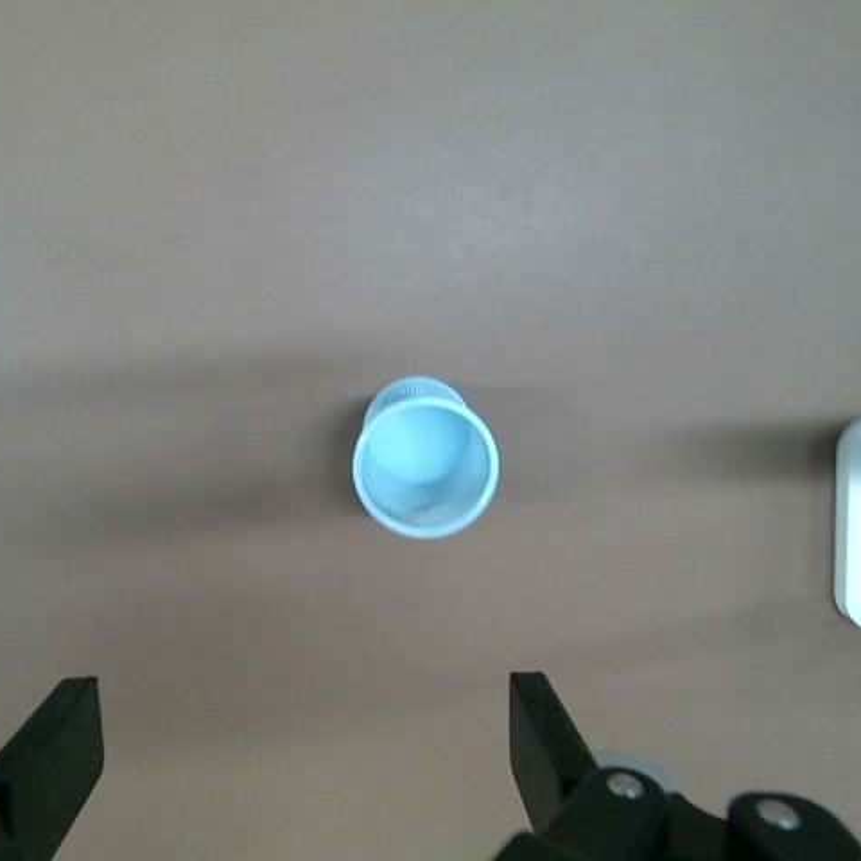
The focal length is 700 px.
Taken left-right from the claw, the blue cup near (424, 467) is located 6.7 centimeters to the right.
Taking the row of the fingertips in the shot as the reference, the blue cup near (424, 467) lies above it.
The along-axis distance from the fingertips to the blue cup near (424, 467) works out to 35.0 centimeters.
